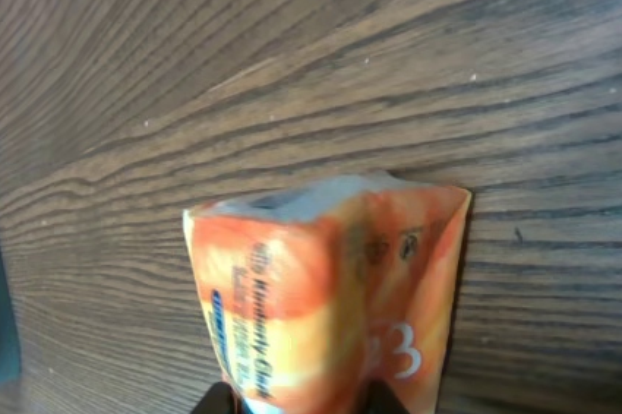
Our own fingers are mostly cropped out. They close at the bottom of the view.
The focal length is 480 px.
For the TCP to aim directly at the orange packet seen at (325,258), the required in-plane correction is 0.6 cm right and 4.1 cm up.
